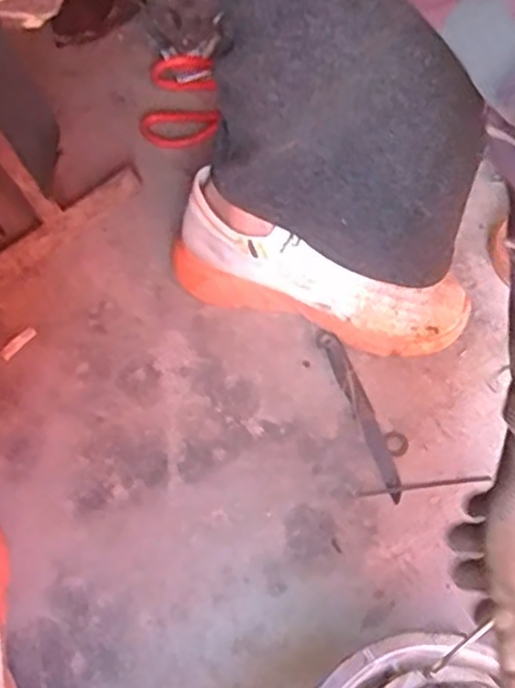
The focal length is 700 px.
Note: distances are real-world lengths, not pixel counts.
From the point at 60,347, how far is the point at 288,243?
24.6 centimetres

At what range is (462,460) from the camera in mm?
559

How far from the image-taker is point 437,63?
0.386 meters

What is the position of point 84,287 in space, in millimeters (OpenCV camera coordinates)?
(-163, -51, 713)

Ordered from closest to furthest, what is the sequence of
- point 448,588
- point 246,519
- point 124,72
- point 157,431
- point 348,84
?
point 348,84, point 448,588, point 246,519, point 157,431, point 124,72

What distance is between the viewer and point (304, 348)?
0.642 metres

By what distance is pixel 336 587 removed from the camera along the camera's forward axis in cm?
51.7

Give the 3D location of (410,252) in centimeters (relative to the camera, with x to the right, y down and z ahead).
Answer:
(11.1, -6.4, 49.7)

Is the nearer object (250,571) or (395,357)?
(250,571)

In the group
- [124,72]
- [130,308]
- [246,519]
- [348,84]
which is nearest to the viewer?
[348,84]

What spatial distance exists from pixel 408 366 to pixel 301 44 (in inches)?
12.30

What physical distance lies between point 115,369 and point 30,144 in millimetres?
279

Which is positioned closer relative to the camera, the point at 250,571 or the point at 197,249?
the point at 250,571

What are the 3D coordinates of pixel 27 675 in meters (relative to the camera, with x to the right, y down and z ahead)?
(-0.167, 0.245, 0.521)

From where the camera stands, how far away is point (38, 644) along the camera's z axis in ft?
1.746

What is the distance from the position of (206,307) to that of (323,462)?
0.648 feet

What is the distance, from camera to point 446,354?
619mm

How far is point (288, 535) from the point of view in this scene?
0.545m

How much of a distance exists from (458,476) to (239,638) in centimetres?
21.5

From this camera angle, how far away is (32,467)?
0.615 m

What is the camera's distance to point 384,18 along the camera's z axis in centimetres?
35.9

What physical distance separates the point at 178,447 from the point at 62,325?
0.179 meters

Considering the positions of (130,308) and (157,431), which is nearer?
(157,431)
